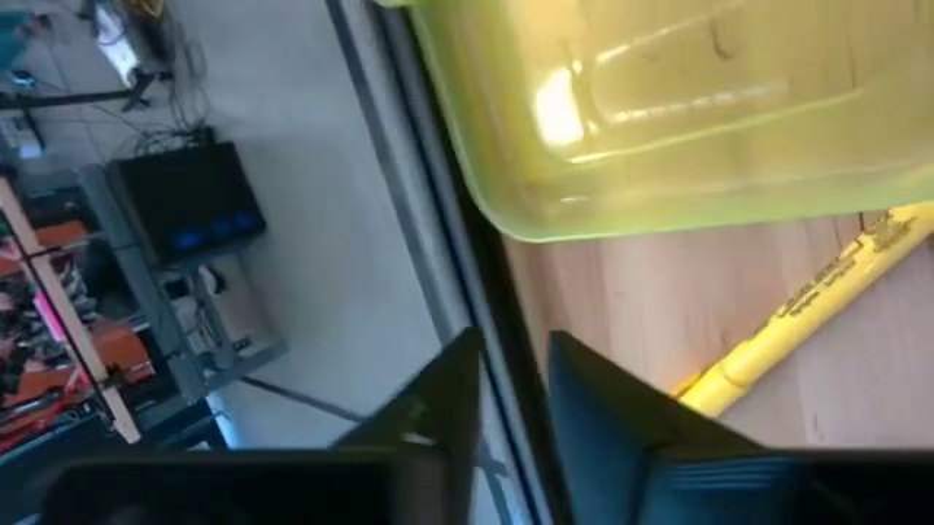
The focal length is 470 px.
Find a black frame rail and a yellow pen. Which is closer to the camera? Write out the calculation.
Black frame rail: at (438, 250), depth ≈ 20.1 cm
Yellow pen: at (817, 315), depth ≈ 12.6 cm
Depths: 12.6 < 20.1
Closer: yellow pen
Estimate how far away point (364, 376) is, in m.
2.28
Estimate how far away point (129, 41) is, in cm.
220.6
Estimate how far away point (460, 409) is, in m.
0.07
